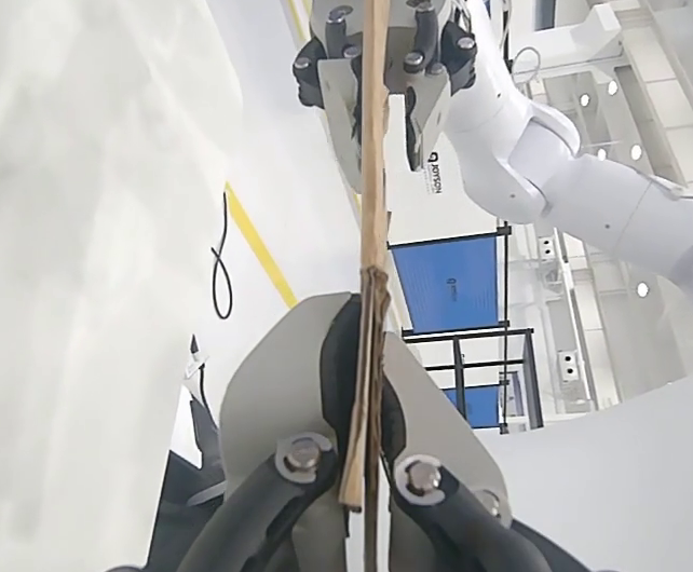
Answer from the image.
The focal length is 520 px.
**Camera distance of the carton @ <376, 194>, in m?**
0.125 m

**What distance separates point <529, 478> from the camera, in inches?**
16.7 in

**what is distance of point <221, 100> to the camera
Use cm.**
58.3 cm

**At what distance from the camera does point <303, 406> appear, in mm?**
102 mm

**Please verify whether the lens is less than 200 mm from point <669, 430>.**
no

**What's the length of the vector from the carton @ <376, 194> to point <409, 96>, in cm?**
13.9 cm

